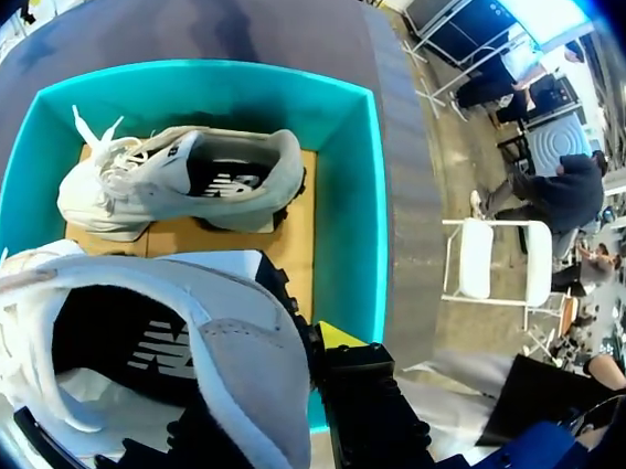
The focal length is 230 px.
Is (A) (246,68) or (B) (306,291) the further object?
(B) (306,291)

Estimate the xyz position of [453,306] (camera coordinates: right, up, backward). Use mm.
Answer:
(1026, -518, -1423)

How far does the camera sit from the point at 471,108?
1.955 m

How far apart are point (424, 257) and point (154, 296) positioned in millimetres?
387

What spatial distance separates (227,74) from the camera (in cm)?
15.4

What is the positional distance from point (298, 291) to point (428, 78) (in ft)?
8.009

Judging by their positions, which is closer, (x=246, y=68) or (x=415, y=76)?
(x=246, y=68)

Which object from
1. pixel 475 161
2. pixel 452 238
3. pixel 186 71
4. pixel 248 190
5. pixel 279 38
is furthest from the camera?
pixel 475 161

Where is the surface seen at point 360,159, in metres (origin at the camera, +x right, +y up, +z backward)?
(0.043, 0.067, -0.200)

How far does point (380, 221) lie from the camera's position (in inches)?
6.84

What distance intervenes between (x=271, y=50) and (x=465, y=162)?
1.976m

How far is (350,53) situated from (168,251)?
1.610 feet

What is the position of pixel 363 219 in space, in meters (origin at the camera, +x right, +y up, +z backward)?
(0.042, 0.013, -0.191)

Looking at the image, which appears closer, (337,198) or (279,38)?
(337,198)

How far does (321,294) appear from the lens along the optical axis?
0.263m

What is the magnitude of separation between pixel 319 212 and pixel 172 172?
18.1 centimetres

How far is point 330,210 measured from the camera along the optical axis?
25.6 centimetres

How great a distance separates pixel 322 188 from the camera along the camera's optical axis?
281 millimetres

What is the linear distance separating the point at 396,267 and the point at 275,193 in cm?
23.9

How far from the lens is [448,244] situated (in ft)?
4.643

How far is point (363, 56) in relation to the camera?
388 millimetres

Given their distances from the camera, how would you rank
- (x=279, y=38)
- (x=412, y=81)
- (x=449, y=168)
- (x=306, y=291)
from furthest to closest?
1. (x=449, y=168)
2. (x=412, y=81)
3. (x=279, y=38)
4. (x=306, y=291)

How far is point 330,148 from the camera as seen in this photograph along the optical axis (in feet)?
0.870
